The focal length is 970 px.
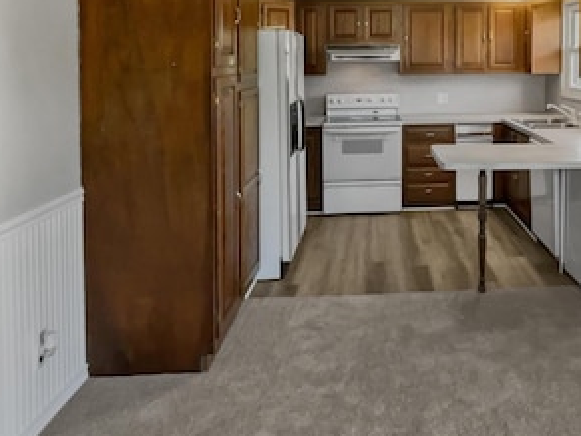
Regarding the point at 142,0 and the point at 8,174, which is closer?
the point at 8,174

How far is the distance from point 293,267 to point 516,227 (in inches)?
92.8

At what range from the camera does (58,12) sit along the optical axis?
170 inches

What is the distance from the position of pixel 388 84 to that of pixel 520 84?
4.48 feet

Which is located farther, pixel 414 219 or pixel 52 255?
pixel 414 219

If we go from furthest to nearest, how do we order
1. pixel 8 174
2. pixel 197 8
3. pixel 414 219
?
pixel 414 219, pixel 197 8, pixel 8 174

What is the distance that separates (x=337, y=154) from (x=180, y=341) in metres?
4.88

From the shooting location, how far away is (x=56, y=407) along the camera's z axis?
4.21 m

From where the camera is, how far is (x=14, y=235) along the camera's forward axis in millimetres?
3730

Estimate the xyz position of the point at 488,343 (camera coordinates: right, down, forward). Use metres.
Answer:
(1.03, 0.65, 4.98)

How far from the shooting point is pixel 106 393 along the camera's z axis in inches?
176

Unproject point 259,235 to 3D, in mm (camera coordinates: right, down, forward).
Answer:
(-203, 125, 6648)

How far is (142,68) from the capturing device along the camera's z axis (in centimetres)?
455

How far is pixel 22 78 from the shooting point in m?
3.89

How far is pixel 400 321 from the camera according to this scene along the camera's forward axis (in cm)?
549

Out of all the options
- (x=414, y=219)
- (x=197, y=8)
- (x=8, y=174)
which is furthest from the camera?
(x=414, y=219)

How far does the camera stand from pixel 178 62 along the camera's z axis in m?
4.53

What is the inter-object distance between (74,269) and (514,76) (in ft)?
21.5

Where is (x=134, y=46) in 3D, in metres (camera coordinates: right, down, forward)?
(-0.69, -0.76, 4.55)

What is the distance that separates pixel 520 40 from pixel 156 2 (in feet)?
19.1

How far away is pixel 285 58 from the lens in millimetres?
6626

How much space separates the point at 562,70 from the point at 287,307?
4475mm
